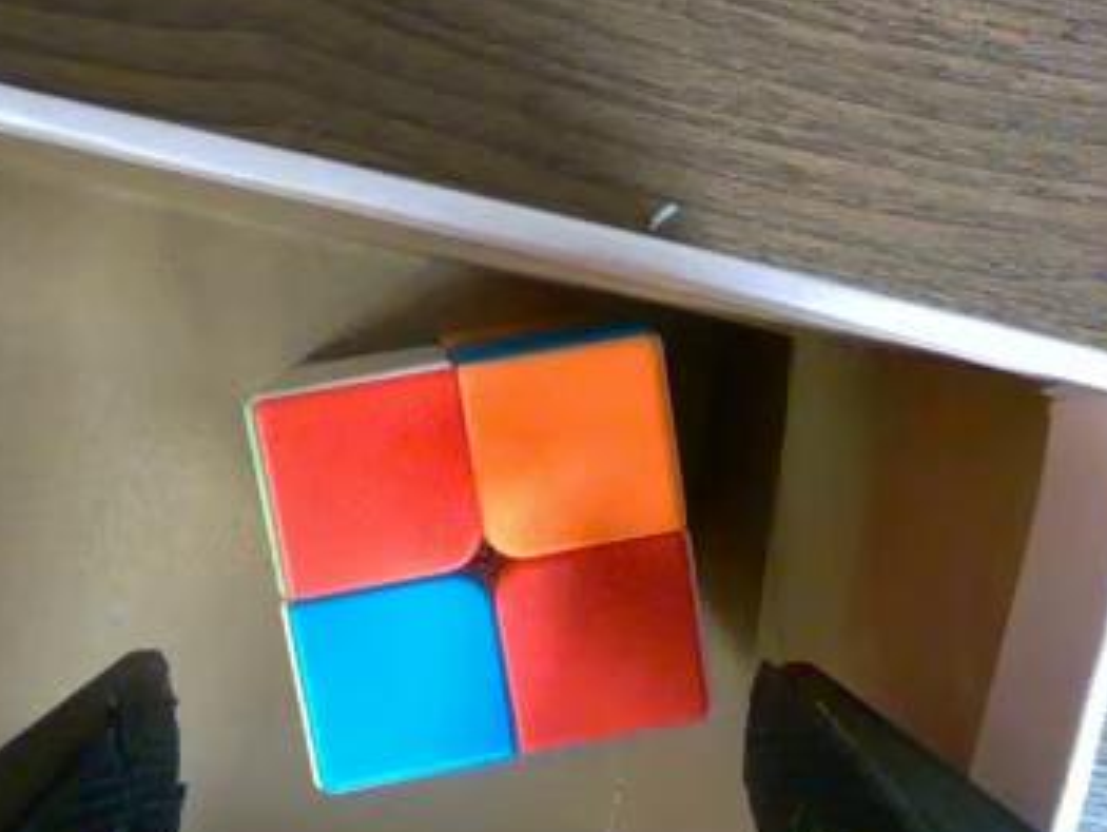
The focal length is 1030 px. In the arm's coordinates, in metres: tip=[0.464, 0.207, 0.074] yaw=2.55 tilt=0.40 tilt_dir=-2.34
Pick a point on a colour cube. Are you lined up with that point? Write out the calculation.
Colour cube: at (466, 463)
Going straight down, the gripper lands at: (457, 614)
Offset right in the picture: about 0.001 m
Offset up in the picture: about 0.019 m
Picture right, in the arm's axes = (cos(yaw), sin(yaw)) = (cos(2.55), sin(2.55)) = (-0.830, 0.558)
Picture up, in the arm's axes = (-sin(yaw), cos(yaw)) = (-0.558, -0.830)
Move = offset right * picture right + offset up * picture up = 0.001 * (-0.830, 0.558) + 0.019 * (-0.558, -0.830) = (-0.011, -0.015) m
New position = tip + move = (0.464, 0.207) + (-0.011, -0.015) = (0.453, 0.192) m
Length of the move = sqrt((-0.011)^2 + (-0.015)^2) = 0.019 m
Lined up (within 0.02 m)? 0.019 < 0.02, so yes
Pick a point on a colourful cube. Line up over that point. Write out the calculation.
Colourful cube: at (368, 491)
Going straight down, the gripper lands at: (457, 614)
Offset right in the picture: about -0.011 m
Offset up in the picture: about 0.016 m
Picture right, in the arm's axes = (cos(yaw), sin(yaw)) = (cos(2.55), sin(2.55)) = (-0.830, 0.558)
Picture up, in the arm's axes = (-sin(yaw), cos(yaw)) = (-0.558, -0.830)
Move = offset right * picture right + offset up * picture up = -0.011 * (-0.830, 0.558) + 0.016 * (-0.558, -0.830) = (0.000, -0.019) m
New position = tip + move = (0.464, 0.207) + (0.000, -0.019) = (0.464, 0.188) m
Length of the move = sqrt(0.000^2 + (-0.019)^2) = 0.019 m
Lined up before moving (within 0.02 m)? 0.019 < 0.02, so yes
